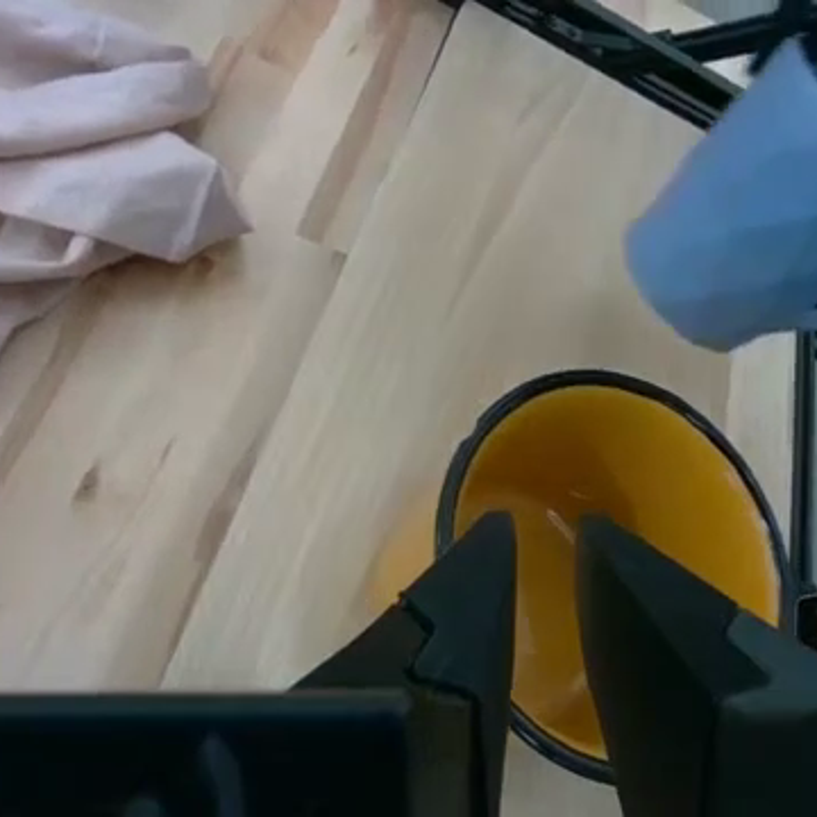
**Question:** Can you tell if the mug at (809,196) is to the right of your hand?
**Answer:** Yes

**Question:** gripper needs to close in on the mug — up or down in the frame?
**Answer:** up

